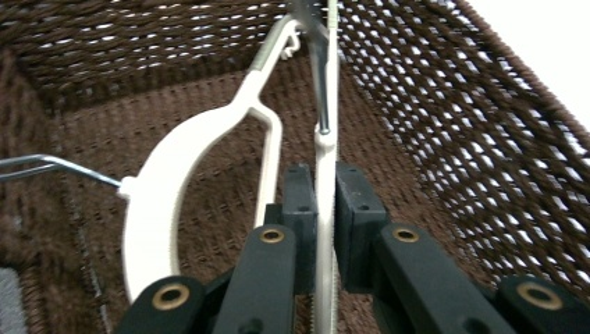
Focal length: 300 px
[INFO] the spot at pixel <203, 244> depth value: 20.6 cm
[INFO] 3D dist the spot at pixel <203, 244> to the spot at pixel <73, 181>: 9.9 cm
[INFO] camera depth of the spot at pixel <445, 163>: 23.0 cm
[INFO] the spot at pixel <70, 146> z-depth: 21.4 cm
